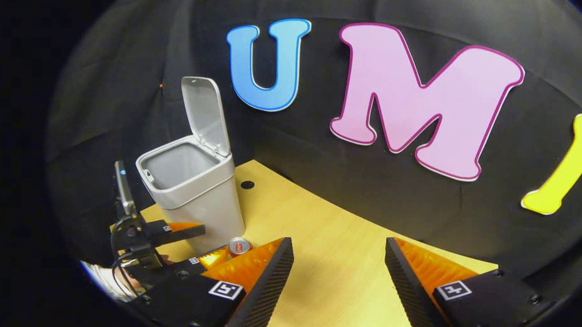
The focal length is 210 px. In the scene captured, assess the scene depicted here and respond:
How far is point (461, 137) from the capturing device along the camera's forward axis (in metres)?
0.257

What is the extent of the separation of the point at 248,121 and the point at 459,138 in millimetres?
690

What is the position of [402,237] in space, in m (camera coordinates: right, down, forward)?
(0.338, 0.272, 0.520)

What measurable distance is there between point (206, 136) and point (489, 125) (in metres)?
0.628

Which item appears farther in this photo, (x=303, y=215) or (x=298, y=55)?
(x=303, y=215)

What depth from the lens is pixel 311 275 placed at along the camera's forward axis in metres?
0.439

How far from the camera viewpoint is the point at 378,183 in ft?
1.548

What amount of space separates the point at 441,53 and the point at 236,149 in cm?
83.6

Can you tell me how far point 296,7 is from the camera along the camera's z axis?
1.153 ft

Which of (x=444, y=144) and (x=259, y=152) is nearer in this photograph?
(x=444, y=144)

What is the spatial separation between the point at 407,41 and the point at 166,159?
65.6 centimetres

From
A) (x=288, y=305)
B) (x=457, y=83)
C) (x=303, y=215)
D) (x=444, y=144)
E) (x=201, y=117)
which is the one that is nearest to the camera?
(x=457, y=83)

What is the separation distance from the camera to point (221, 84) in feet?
2.326

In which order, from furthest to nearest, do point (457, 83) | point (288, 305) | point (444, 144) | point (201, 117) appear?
point (201, 117) → point (288, 305) → point (444, 144) → point (457, 83)

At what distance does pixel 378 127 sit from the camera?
1.256 ft

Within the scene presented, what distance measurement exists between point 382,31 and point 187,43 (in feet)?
2.898

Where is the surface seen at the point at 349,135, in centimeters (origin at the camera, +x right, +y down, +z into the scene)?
(13.5, -7.3, 44.9)

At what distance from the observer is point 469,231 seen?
330mm

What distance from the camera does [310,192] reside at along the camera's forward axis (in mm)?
748

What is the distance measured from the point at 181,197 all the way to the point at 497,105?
1.963 ft

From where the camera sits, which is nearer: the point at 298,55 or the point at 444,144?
the point at 444,144

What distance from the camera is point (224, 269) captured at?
0.322 feet

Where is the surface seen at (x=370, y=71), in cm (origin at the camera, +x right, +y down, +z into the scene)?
(14.6, -20.6, 33.1)
